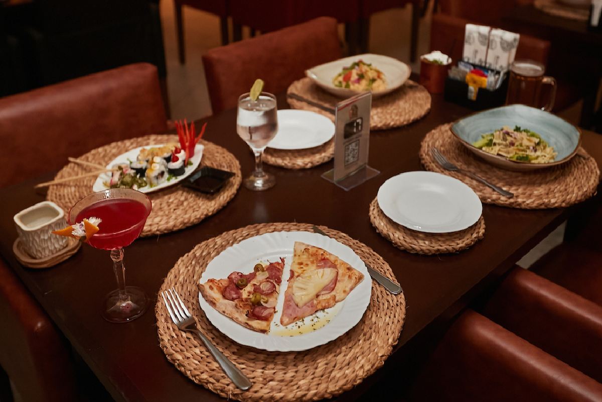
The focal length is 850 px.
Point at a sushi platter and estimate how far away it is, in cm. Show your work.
Position in the image: (150, 168)
Edges: (94, 181), (201, 156)
Size in the image = sqrt((201 - 94)**2 + (181 - 156)**2) = 110 px
Physical size ~ 20.1 cm
Depth = focal length * physical size / size in the image = 850 * 20.1 / 110 = 155.3 cm
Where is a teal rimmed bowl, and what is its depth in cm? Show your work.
Position in the image: (522, 119)
Edges: (450, 127), (580, 138)
Size in the image = sqrt((580 - 450)**2 + (138 - 127)**2) = 130 px
Physical size ~ 26.0 cm
Depth = focal length * physical size / size in the image = 850 * 26.0 / 130 = 170.0 cm
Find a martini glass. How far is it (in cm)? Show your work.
Position in the image: (114, 239)
Edges: (109, 189), (126, 321)
Size in the image = sqrt((126 - 109)**2 + (321 - 189)**2) = 133 px
Physical size ~ 20.4 cm
Depth = focal length * physical size / size in the image = 850 * 20.4 / 133 = 130.4 cm
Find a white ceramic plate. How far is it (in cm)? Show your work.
Position in the image: (277, 331)
Edges: (201, 276), (366, 307)
Size in the image = sqrt((366 - 201)**2 + (307 - 276)**2) = 168 px
Physical size ~ 25.2 cm
Depth = focal length * physical size / size in the image = 850 * 25.2 / 168 = 127.5 cm
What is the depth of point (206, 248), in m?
1.395
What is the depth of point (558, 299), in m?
1.442
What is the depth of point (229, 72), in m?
2.025
